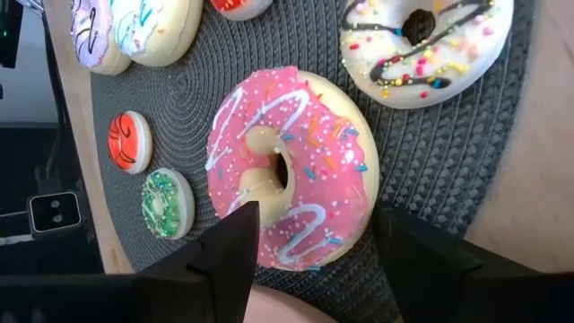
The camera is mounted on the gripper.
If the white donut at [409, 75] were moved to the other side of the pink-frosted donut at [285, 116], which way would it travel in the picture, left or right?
left
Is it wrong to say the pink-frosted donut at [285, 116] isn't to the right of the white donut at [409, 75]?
no
